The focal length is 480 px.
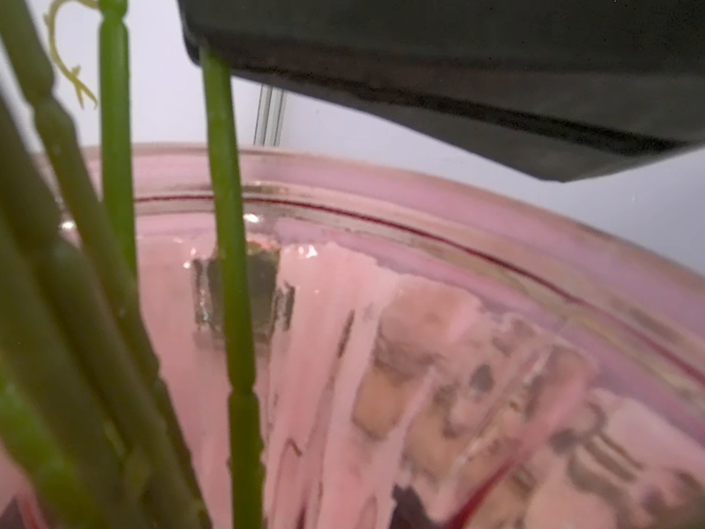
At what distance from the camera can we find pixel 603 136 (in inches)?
3.46

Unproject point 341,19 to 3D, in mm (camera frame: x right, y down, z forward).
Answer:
(-2, -34, 72)

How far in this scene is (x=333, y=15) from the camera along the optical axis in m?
0.072

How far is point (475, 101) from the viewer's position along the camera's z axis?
7.9 cm

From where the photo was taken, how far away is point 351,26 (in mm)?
71

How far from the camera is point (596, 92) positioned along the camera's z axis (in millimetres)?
72

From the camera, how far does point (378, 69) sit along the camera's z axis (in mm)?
74

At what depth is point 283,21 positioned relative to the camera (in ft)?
0.238

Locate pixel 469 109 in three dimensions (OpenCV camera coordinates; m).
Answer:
(0.018, -0.023, 0.083)

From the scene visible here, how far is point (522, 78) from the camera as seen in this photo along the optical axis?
7.0 centimetres

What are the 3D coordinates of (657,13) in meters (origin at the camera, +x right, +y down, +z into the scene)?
(0.036, -0.029, 0.069)

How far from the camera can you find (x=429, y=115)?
0.084 m
